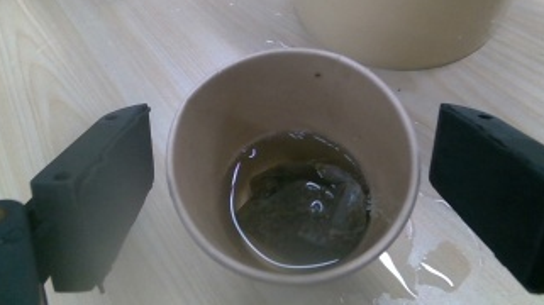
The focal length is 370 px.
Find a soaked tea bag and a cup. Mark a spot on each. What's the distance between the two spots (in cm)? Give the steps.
Soaked tea bag: at (302, 216), depth: about 14.5 cm
Cup: at (290, 88), depth: about 13.9 cm
Offset in the image plane: about 5.0 cm
Depth offset = 14.5 - 13.9 = 0.6 cm
Straight-line distance = sqrt(offset in the image plane^2 + depth offset^2) = sqrt(5.0^2 + 0.6^2) = 5.0 cm
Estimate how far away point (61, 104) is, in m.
0.233
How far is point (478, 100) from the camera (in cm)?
19.8
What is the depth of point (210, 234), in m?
0.110
